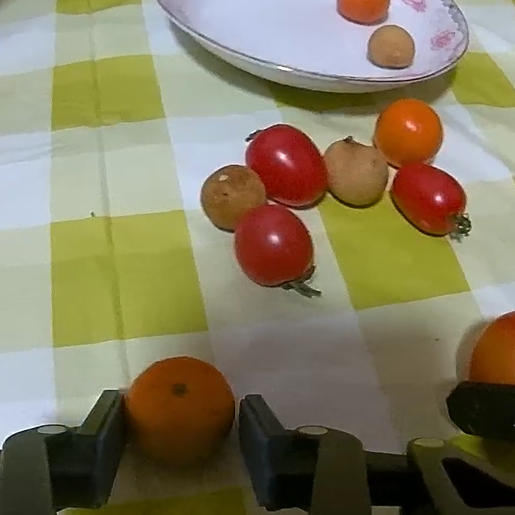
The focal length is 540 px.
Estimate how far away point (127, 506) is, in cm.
15.5
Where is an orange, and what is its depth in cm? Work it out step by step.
Location: (181, 402)
Opposite edges: (168, 358), (194, 463)
Size in pixels = √((194 − 168)² + (463 − 358)²) = 108 px
Actual size ≈ 3.1 cm
Depth = focal length × actual size ÷ size in pixels = 540 × 3.1 ÷ 108 = 15.5 cm
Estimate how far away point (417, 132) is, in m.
0.22
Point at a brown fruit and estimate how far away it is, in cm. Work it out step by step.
Location: (232, 189)
Opposite edges: (206, 215), (255, 173)
Size in pixels = √((255 − 206)² + (215 − 173)²) = 65 px
Actual size ≈ 2.5 cm
Depth = focal length × actual size ÷ size in pixels = 540 × 2.5 ÷ 65 = 20.8 cm
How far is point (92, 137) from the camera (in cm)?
24.2
